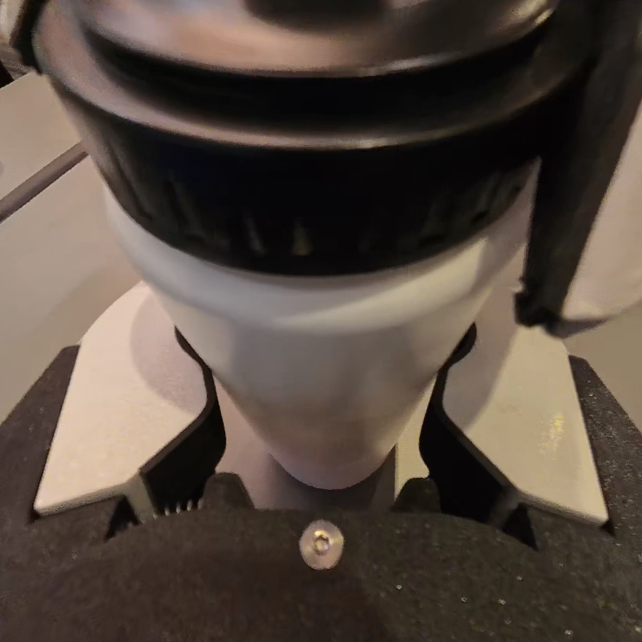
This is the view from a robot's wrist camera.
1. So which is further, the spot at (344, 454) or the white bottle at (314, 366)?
The spot at (344, 454)
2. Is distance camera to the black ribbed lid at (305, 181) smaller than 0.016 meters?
No
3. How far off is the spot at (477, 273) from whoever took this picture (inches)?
2.0 inches
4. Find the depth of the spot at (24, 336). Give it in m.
0.250 meters
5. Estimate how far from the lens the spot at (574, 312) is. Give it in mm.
34 millimeters
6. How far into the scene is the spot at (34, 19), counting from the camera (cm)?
5.3 centimeters
